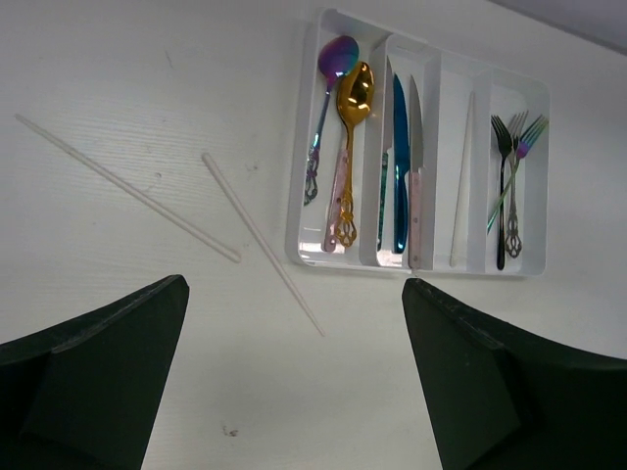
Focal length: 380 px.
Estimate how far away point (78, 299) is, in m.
0.340
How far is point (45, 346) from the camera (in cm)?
7.8
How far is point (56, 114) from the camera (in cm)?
33.6
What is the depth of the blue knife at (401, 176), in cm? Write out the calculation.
Physical span ≈ 19.9 cm
Edge pixels: (401, 87), (401, 253)
Apparent span = 253 − 87 = 166 px
Distance = focal length × physical span / apparent span = 380 × 19.9 / 166 = 45.6 cm
